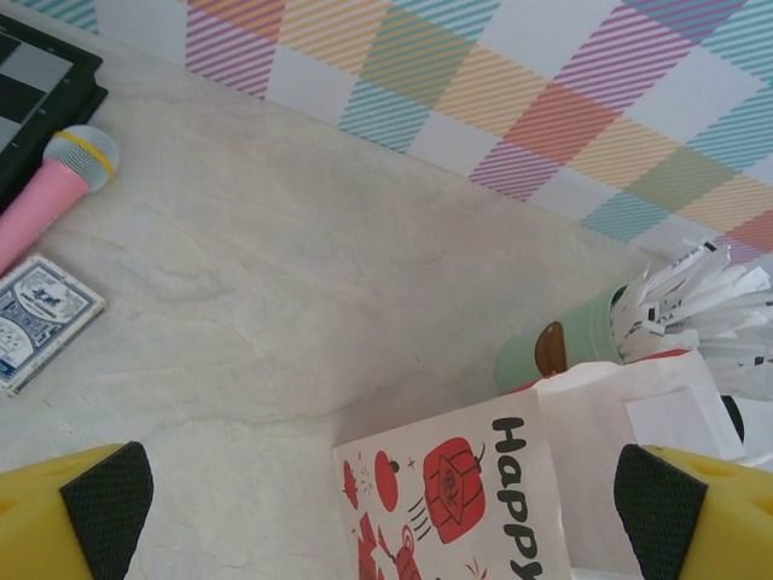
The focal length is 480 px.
right or left: which way should the blue card deck located at (42, 322) be moved, in this photo, to come into line with the gripper?
Right.
In the camera image, which side of the hand is the pink microphone located at (48, 187) on: right or left?
Left.
Does the pink microphone located at (48, 187) need to move down or up in the image so that it reaches the blue card deck located at (42, 322)?
Down.
If the gripper travels 7 in the way it's pointing, do its fingertips stop short of the point level with the pink microphone located at (48, 187)?
Yes.
